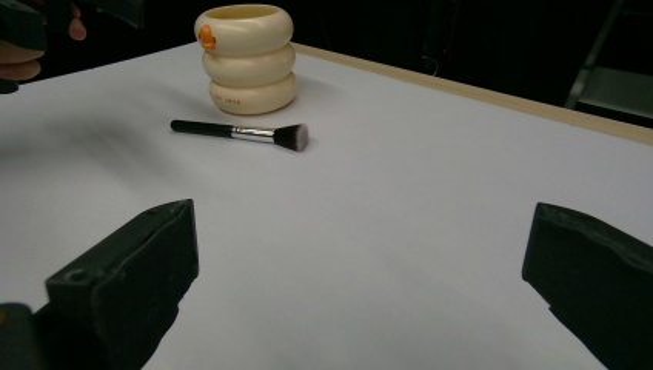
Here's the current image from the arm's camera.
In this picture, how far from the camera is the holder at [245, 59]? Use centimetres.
approx. 34.1 centimetres

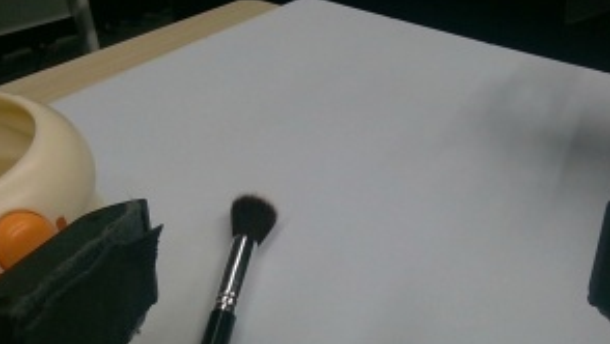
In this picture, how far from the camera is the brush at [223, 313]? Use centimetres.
approx. 20.6 centimetres

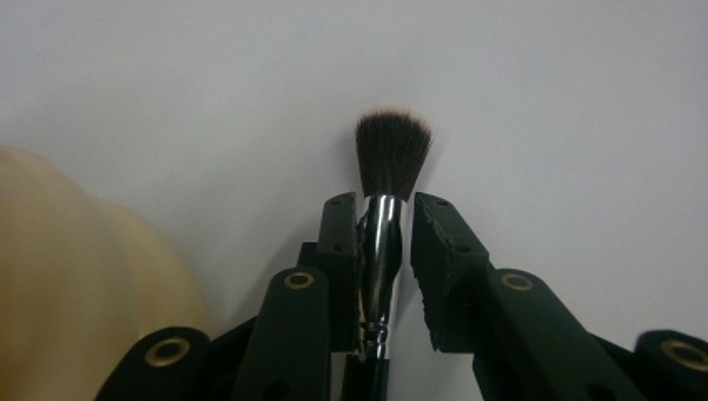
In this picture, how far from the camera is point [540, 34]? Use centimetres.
approx. 15.7 centimetres

